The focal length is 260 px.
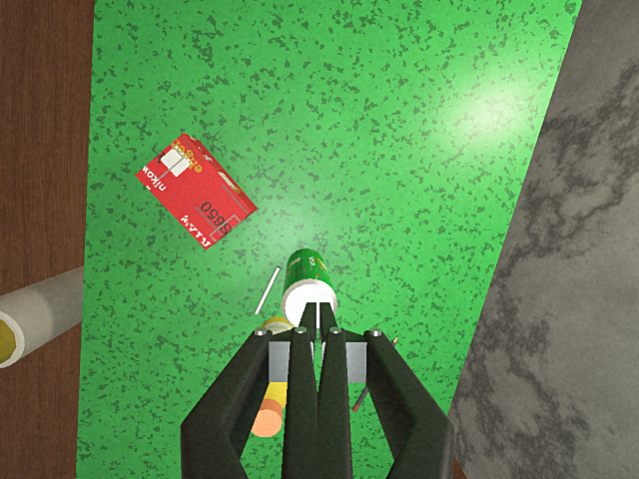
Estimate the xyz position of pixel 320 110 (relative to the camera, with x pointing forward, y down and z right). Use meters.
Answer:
(0.336, -0.166, 0.002)

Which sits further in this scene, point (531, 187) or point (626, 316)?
point (531, 187)

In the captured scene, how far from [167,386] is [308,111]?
444mm

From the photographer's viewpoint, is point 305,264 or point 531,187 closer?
point 305,264

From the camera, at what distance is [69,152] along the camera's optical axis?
103.7 cm

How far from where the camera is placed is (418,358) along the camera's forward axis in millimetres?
419

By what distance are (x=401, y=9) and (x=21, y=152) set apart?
4.753 ft

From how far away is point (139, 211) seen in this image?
0.342m

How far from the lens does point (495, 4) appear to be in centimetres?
32.9

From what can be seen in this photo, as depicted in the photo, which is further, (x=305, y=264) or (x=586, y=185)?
(x=586, y=185)

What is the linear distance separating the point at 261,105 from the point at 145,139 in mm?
150

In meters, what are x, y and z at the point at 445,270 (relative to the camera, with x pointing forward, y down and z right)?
(0.393, 0.047, 0.190)

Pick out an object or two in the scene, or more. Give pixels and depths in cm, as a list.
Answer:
- can (306,285): 23.9 cm
- box (197,190): 29.7 cm

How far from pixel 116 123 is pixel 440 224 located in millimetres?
444

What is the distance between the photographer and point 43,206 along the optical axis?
106.7 cm

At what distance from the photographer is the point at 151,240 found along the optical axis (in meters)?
0.351

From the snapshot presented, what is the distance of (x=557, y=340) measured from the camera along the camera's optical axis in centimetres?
48.5

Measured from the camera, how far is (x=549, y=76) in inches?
13.81
